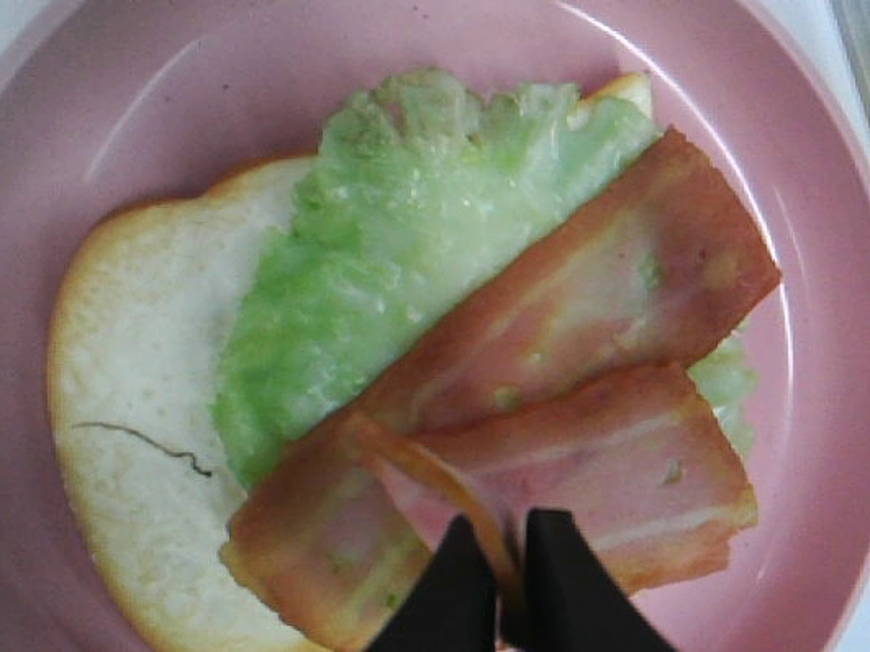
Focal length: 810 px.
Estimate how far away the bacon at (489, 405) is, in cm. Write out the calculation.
Real size ≈ 12.5 cm
Opposite edges: (264, 599), (734, 197)
Size in pixels = √((734 − 264)² + (599 − 197)²) = 618 px
Distance from the camera = focal length × real size / size in pixels = 810 × 12.5 / 618 = 16.4 cm
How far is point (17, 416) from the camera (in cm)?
14.6
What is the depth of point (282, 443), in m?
0.150
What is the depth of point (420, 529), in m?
0.153
